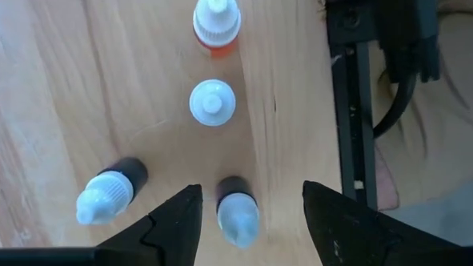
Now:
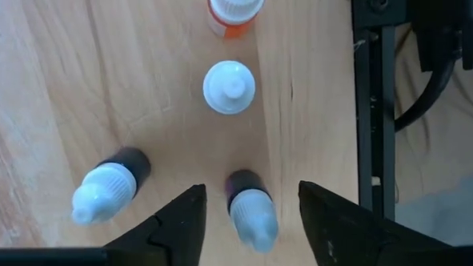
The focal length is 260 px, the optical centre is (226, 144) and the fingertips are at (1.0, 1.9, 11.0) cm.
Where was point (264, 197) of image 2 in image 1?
[248, 200]
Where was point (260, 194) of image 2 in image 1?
[245, 197]
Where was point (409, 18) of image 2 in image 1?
[377, 35]
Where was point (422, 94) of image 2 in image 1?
[393, 103]
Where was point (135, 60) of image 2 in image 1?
[133, 80]
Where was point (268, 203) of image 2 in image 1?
[251, 205]
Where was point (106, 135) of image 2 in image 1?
[108, 145]
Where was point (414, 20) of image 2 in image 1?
[381, 38]
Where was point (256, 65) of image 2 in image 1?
[241, 80]
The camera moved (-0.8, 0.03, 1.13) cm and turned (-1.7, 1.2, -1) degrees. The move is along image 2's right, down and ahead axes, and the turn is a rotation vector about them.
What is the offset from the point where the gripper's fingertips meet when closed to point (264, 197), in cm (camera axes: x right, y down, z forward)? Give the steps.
In image 1: (248, 200)
Lens distortion: small
Corrected for the turn = (248, 200) rotated by (1.7, -1.2, 1) degrees = (242, 192)
Disparity in x = 242 - 264 = -22 px
Pixels from centre = 242 - 226 = 16 px
Depth = (focal length * move right - pixels from centre * move ahead) / disparity = (260 * (-0.8) - 16 * 1.13) / (-22) = (-208 - 18.08) / (-22) = -226.08 / (-22) = 10.3 cm
Right of the camera = (x - centre x) * depth / focal length = (264 - 226) * 10.3 / 260 = 1.5 cm
Down from the camera = (y - centre y) * depth / focal length = (197 - 144) * 10.3 / 260 = 2.1 cm
Offset = (right, down, depth) - fingertips = (1.5, 2.1, 10.3) - (1.0, 1.9, 11.0) = (0.5, 0.2, -0.7) cm
Between the fingers? yes
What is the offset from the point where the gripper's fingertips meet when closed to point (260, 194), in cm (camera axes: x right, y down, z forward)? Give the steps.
In image 1: (245, 197)
Lens distortion: small
Corrected for the turn = (245, 197) rotated by (1.7, -1.2, 1) degrees = (239, 189)
Disparity in x = 239 - 260 = -21 px
Pixels from centre = 239 - 226 = 13 px
Depth = (focal length * move right - pixels from centre * move ahead) / disparity = (260 * (-0.8) - 13 * 1.13) / (-21) = (-208 - 14.69) / (-21) = -222.69 / (-21) = 10.6 cm
Right of the camera = (x - centre x) * depth / focal length = (260 - 226) * 10.6 / 260 = 1.4 cm
Down from the camera = (y - centre y) * depth / focal length = (194 - 144) * 10.6 / 260 = 2.0 cm
Offset = (right, down, depth) - fingertips = (1.4, 2.0, 10.6) - (1.0, 1.9, 11.0) = (0.4, 0.1, -0.4) cm
Between the fingers? yes
